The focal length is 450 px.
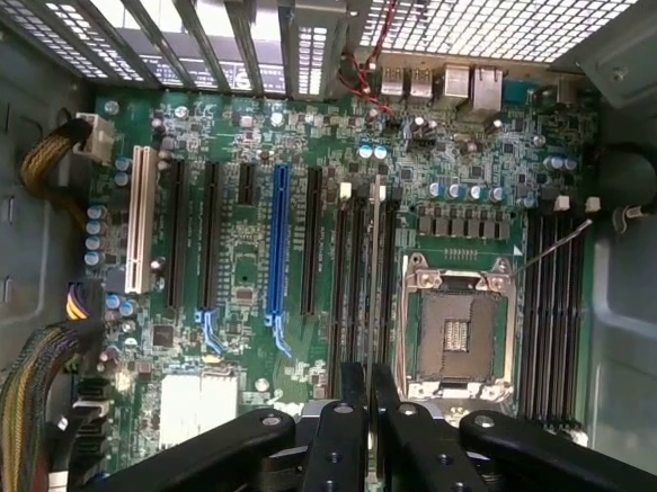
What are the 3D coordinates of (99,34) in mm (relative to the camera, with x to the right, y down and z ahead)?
(-105, -97, 201)

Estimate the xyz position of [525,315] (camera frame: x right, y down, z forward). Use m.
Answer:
(0.127, 0.045, 0.284)

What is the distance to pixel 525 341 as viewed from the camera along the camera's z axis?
283 mm

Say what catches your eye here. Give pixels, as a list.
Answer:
- ram [375, 293]

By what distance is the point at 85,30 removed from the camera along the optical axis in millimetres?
197

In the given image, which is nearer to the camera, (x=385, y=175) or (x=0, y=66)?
(x=0, y=66)

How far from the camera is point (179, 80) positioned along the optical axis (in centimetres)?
25.6

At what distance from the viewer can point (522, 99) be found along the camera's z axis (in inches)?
11.17

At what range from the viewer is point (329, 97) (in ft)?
0.90

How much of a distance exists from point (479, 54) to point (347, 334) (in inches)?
7.10

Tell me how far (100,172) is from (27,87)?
2.49 inches

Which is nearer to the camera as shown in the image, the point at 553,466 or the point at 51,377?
the point at 553,466

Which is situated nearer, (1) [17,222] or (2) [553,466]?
(2) [553,466]

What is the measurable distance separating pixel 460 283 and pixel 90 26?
241mm

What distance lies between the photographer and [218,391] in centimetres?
26.8

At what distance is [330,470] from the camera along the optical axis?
81 mm

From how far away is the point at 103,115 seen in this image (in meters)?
0.27

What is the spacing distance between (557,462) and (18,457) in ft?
0.69
